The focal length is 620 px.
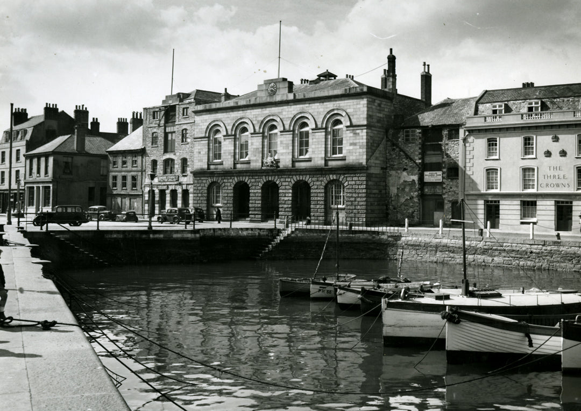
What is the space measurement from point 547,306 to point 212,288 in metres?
13.5

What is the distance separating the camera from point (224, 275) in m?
29.5

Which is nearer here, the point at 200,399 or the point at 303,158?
the point at 200,399

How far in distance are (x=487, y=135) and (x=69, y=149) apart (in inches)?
1707

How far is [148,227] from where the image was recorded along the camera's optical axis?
35.8 m

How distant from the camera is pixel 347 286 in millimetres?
20594

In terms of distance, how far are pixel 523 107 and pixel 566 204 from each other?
725cm

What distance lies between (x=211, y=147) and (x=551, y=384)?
42.2 m

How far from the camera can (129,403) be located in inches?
420

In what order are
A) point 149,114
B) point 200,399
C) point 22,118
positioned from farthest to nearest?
1. point 22,118
2. point 149,114
3. point 200,399

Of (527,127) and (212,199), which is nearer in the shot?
(527,127)

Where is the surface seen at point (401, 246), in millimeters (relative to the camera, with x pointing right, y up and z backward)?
(6483, -2413, -36594)

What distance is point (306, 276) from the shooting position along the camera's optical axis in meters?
29.2

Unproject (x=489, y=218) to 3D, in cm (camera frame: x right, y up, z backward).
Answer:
(1259, -80, -3953)

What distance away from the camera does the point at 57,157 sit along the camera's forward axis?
6362 centimetres

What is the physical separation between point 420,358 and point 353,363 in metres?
1.69

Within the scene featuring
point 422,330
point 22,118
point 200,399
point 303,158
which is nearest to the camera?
point 200,399

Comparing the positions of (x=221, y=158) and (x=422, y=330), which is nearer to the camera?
(x=422, y=330)

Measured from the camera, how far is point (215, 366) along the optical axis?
1338 centimetres

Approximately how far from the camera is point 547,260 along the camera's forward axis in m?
30.9

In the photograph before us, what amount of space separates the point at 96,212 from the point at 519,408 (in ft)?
149

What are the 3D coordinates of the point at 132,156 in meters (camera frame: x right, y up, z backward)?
(-15.45, 4.82, -61.06)

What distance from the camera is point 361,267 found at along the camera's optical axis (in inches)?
1305
